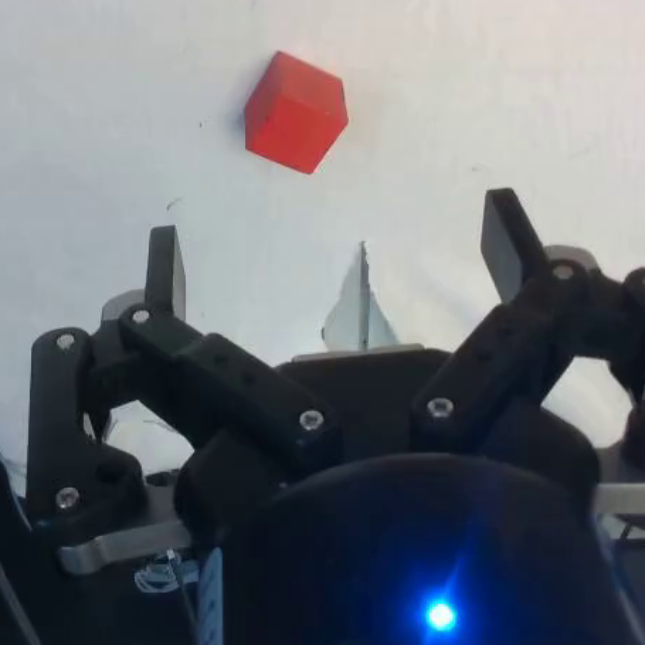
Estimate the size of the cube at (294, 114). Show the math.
Actual size ≈ 6.6 cm
Edges: (272, 161), (318, 68)
Apparent size = √((318 − 272)² + (161 − 68)²) = 104 px
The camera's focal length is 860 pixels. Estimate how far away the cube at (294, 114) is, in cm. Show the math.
Depth = focal length × actual size / apparent size = 860 × 6.6 / 104 = 54.6 cm
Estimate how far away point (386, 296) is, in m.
0.727
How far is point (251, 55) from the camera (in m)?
0.565
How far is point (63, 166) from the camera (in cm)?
63.4
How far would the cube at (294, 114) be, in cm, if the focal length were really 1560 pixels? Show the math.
Depth = focal length × actual size / apparent size = 1560 × 6.6 / 104 = 99.0 cm
